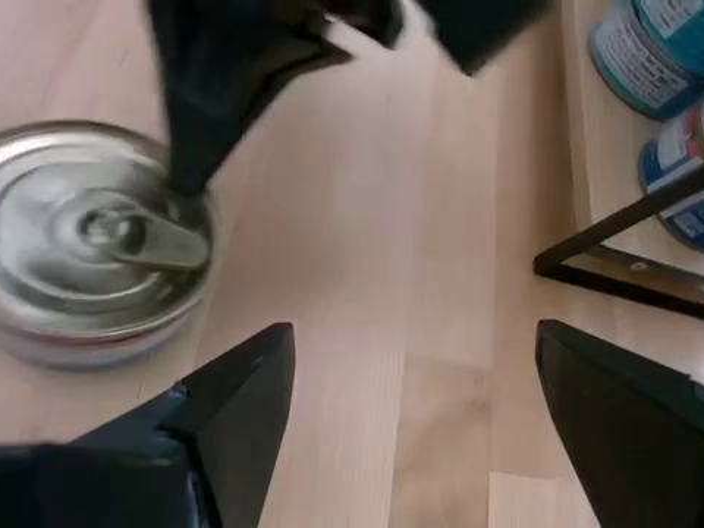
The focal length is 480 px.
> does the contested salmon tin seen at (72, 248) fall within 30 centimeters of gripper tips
yes
